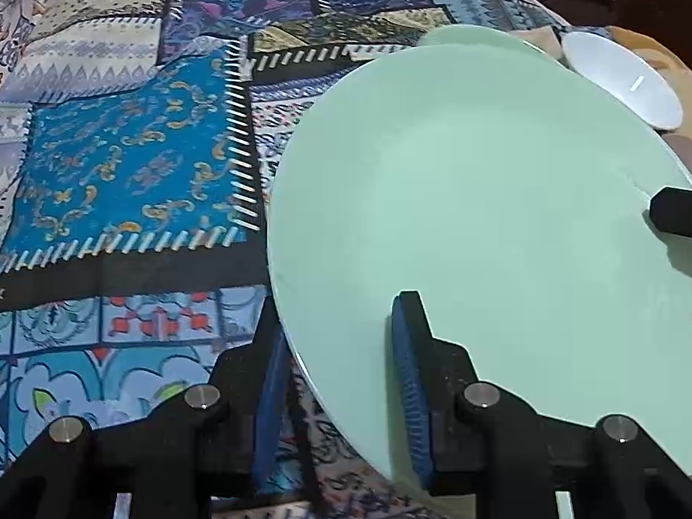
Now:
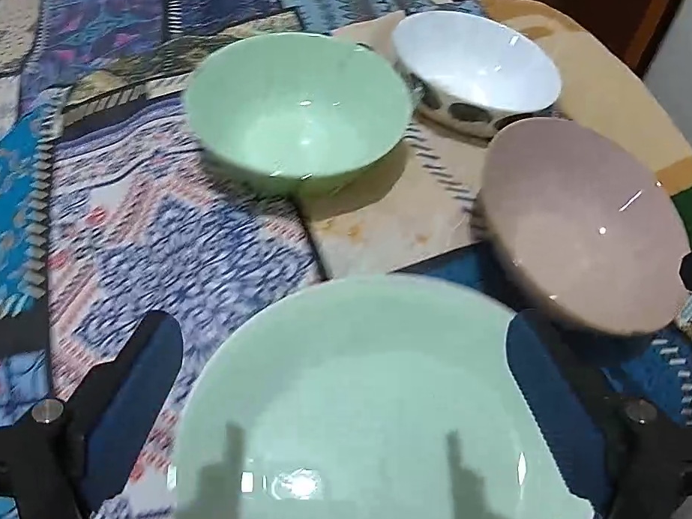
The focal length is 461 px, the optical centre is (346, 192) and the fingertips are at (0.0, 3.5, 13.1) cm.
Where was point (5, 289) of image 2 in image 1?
[208, 219]
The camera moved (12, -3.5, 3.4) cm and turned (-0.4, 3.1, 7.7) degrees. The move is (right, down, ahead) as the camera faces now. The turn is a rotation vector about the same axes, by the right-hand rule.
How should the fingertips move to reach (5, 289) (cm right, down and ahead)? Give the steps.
Match in image 1: (208, 219)
Lens distortion: too large to triangulate
Depth: about 22.5 cm
Right of the camera: about -21.2 cm
Down from the camera: about 6.1 cm
From the fingertips = (right, down, depth) - fingertips = (-21.2, 6.1, 22.5) - (0.0, 3.5, 13.1) = (-21.2, 2.6, 9.4) cm
Between the fingers? no
